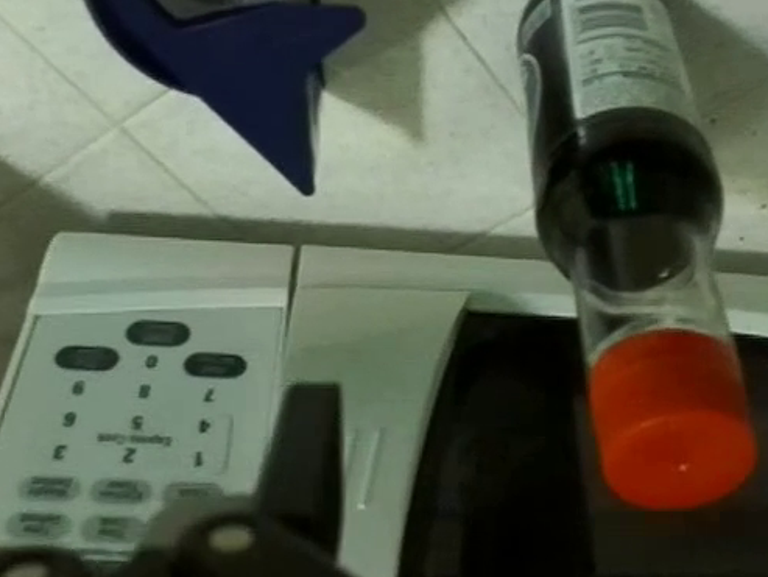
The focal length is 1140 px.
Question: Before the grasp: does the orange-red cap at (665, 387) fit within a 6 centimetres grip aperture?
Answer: yes

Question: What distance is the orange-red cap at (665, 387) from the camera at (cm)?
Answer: 22.9 centimetres

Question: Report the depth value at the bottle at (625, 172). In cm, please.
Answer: 27.6 centimetres

